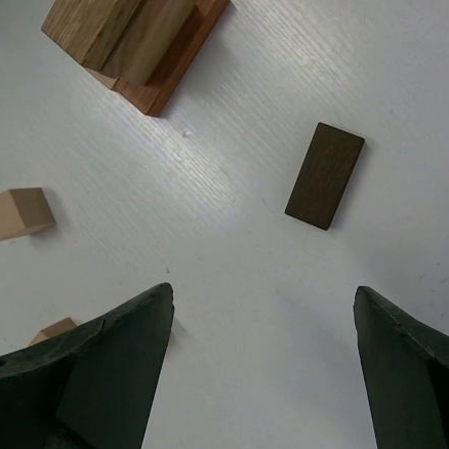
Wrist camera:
Which way could the dark brown block seen at <325, 175> slide in the image and risk hitting the tower, left or right? -> left
Shifting the tower which way, left or right in the camera view, would widen the horizontal gap between it and the dark brown block seen at <325, 175>? -> left
